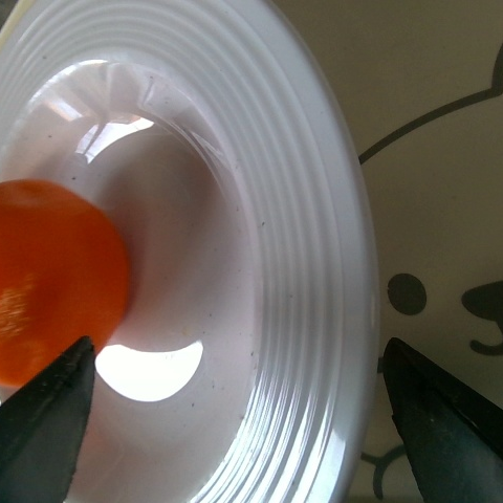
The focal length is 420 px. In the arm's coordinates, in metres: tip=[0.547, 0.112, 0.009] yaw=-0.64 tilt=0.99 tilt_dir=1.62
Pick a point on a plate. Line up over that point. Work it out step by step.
Plate: pixel (188, 89)
Where the gripper would land: (245, 349)
Gap right in the picture ≈ -0.011 m
Gap up in the picture ≈ 0.070 m
Picture right, in the arm's axes = (cos(yaw), sin(yaw)) = (cos(-0.64), sin(-0.64)) = (0.802, -0.597)
Picture up, in the arm's axes = (-sin(yaw), cos(yaw)) = (0.597, 0.802)
Move = gap right × picture right + gap up × picture up = -0.011 × (0.802, -0.597) + 0.070 × (0.597, 0.802) = (0.033, 0.063) m
New position = tip + move = (0.547, 0.112) + (0.033, 0.063) = (0.580, 0.175) m
Distance to move = √(0.033² + 0.063²) = 0.071 m
Already lined up (within 0.02 m)? 0.071 ≥ 0.02, so no
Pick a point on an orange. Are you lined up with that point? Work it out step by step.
Orange: pixel (29, 267)
Where the gripper would land: (245, 349)
Gap right in the picture ≈ -0.060 m
Gap up in the picture ≈ 0.022 m
Picture right, in the arm's axes = (cos(yaw), sin(yaw)) = (cos(-0.64), sin(-0.64)) = (0.802, -0.597)
Picture up, in the arm's axes = (-sin(yaw), cos(yaw)) = (0.597, 0.802)
Move = gap right × picture right + gap up × picture up = -0.060 × (0.802, -0.597) + 0.022 × (0.597, 0.802) = (-0.035, 0.053) m
New position = tip + move = (0.547, 0.112) + (-0.035, 0.053) = (0.512, 0.165) m
Distance to move = √((-0.035)² + 0.053²) = 0.064 m
Lined up (within 0.02 m)? 0.064 ≥ 0.02, so no
